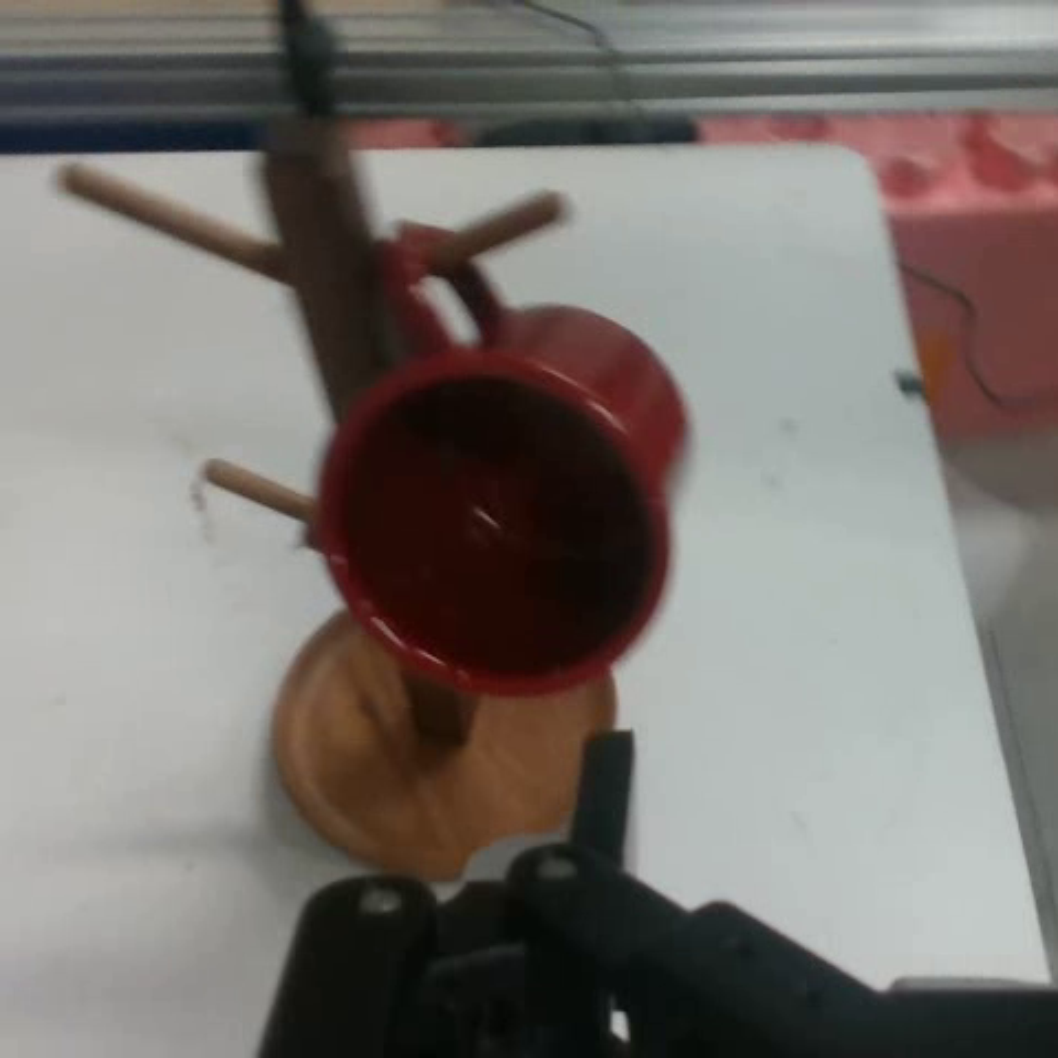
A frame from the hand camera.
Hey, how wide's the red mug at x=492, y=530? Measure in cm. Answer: 9.1 cm.
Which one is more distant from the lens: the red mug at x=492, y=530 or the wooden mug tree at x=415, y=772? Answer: The wooden mug tree.
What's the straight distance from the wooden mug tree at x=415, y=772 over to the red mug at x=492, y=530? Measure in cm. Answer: 17.9 cm.
